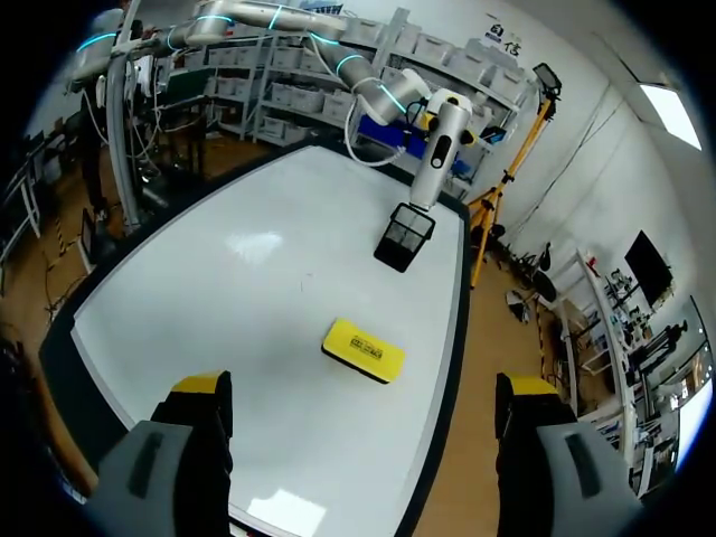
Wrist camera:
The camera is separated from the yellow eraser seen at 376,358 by 30 centimeters.
